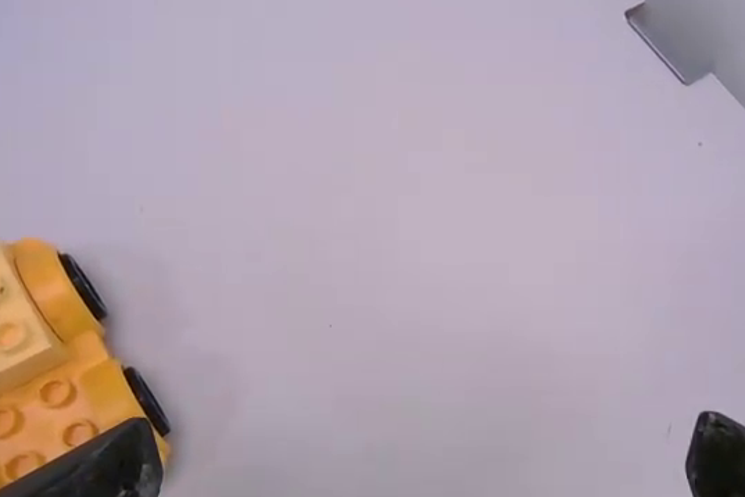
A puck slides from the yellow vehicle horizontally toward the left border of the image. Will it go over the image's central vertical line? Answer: no
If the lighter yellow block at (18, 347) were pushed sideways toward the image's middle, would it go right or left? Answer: right
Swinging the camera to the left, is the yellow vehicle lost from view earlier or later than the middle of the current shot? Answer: later
